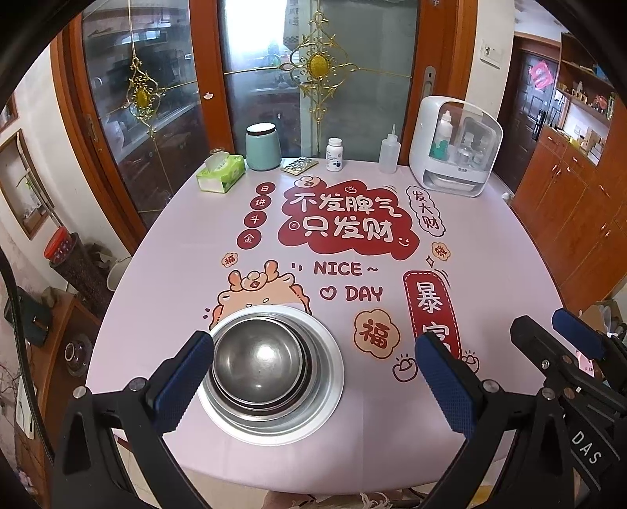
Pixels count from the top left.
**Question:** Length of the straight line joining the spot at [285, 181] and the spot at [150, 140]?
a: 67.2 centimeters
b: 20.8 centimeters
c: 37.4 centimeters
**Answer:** a

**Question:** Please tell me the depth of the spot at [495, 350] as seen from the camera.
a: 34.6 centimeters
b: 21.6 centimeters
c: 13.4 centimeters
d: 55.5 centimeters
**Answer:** a

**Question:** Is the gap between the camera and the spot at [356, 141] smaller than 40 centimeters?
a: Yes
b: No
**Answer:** b

